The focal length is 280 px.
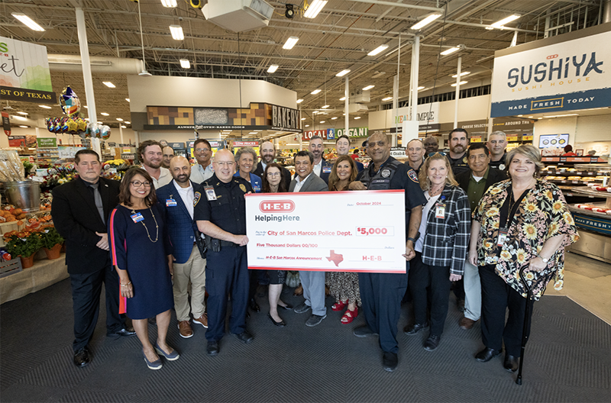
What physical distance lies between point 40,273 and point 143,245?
291 cm

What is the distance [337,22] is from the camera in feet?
30.8

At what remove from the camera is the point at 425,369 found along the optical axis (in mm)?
2275

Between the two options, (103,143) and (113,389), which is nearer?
(113,389)

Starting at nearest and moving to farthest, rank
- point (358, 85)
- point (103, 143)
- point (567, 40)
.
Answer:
point (567, 40)
point (103, 143)
point (358, 85)

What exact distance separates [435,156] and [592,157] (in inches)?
301

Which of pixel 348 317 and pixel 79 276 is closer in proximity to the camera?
pixel 79 276

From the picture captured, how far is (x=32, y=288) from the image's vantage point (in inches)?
145

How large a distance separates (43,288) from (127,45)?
9.97 metres

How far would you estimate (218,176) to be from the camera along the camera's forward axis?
246 centimetres

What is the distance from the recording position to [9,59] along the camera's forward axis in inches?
210

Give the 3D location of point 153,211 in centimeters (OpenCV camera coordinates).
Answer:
(-120, 8, 224)

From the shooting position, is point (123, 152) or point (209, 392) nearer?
point (209, 392)

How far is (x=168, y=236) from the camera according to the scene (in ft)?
7.89

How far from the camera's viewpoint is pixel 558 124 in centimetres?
1070

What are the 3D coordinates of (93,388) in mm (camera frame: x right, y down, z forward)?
(-1619, 1427, 2160)

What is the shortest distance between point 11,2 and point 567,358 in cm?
1263

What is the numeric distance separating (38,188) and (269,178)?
4246 mm

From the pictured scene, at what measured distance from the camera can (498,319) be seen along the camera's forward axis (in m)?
2.23

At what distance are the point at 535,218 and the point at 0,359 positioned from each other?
4.49 meters

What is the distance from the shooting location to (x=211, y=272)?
2.44 metres

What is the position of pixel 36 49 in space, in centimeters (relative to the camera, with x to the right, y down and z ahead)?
(-543, -308, 571)

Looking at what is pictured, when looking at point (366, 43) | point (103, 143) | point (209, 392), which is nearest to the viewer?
point (209, 392)
